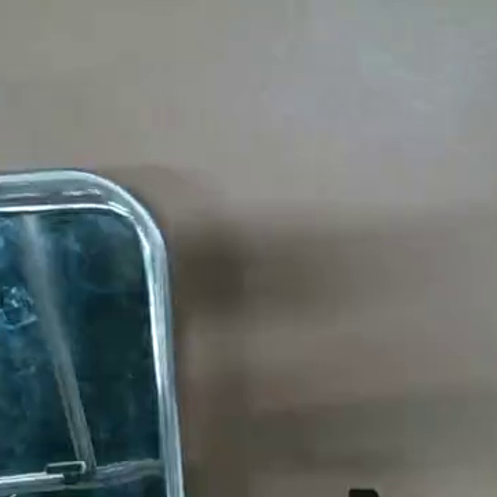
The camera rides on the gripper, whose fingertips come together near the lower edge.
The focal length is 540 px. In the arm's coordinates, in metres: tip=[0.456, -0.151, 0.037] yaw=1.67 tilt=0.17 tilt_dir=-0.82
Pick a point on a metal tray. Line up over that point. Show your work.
Metal tray: pixel (24, 282)
Going straight down, the gripper lands at: (218, 443)
Offset right in the image: about -0.064 m
Offset up in the image: about 0.058 m
Image right, in the arm's axes = (cos(yaw), sin(yaw)) = (cos(1.67), sin(1.67)) = (-0.099, 0.995)
Image up, in the arm's axes = (-sin(yaw), cos(yaw)) = (-0.995, -0.099)
Move = offset right * image right + offset up * image up = -0.064 * (-0.099, 0.995) + 0.058 * (-0.995, -0.099) = (-0.051, -0.069) m
New position = tip + move = (0.456, -0.151) + (-0.051, -0.069) = (0.405, -0.220) m
Length of the move = sqrt((-0.051)^2 + (-0.069)^2) = 0.086 m
Already lined up (within 0.02 m)? 0.086 >= 0.02, so no
